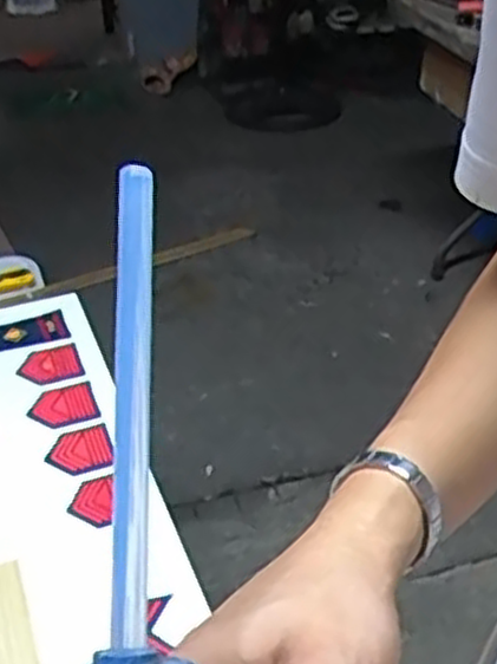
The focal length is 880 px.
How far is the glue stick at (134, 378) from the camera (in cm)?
27.8
